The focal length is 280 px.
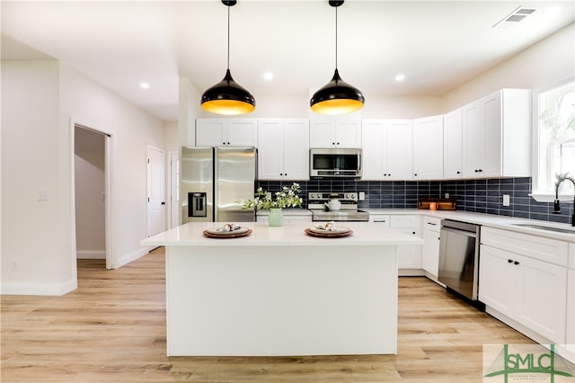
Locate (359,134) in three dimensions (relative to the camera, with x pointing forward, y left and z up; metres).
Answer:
(4.12, -1.08, 0.85)

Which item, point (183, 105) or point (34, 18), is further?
point (183, 105)

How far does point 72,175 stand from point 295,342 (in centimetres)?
326

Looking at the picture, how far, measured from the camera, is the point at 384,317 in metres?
2.07

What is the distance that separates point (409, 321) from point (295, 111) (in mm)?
3285

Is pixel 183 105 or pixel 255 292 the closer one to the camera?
pixel 255 292

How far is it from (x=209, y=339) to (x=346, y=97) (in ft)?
6.65

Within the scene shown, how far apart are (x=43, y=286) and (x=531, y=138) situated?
561cm

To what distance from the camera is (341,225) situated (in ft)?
7.51

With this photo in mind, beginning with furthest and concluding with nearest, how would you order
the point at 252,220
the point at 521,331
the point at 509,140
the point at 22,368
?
the point at 252,220 → the point at 509,140 → the point at 521,331 → the point at 22,368

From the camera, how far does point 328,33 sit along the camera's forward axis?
267 cm

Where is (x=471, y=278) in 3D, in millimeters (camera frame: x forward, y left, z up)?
(2842, -1883, -888)

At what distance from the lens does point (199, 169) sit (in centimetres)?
369

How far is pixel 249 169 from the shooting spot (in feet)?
12.2

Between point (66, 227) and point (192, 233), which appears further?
point (66, 227)

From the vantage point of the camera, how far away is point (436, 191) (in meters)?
4.45

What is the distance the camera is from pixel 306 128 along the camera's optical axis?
13.5 ft

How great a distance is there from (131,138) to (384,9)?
433cm

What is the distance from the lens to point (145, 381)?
5.88 feet

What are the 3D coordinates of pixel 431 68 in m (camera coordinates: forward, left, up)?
(3.47, -1.80, 1.53)

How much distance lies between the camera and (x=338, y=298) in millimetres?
2061

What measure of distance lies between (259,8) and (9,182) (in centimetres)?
342

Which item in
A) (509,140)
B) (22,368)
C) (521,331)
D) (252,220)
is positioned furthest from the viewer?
(252,220)
